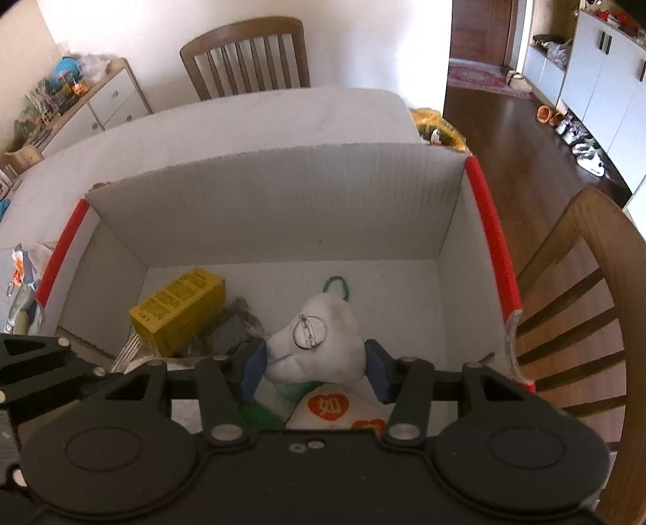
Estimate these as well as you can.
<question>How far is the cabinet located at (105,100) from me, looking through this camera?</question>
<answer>79.4 centimetres</answer>
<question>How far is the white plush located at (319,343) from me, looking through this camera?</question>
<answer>13.4 centimetres</answer>
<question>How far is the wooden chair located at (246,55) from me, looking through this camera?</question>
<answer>85.6 centimetres</answer>
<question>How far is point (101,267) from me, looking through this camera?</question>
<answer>20.2 centimetres</answer>
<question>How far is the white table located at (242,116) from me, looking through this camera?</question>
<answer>38.8 centimetres</answer>
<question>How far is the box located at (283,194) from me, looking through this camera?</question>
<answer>18.6 centimetres</answer>
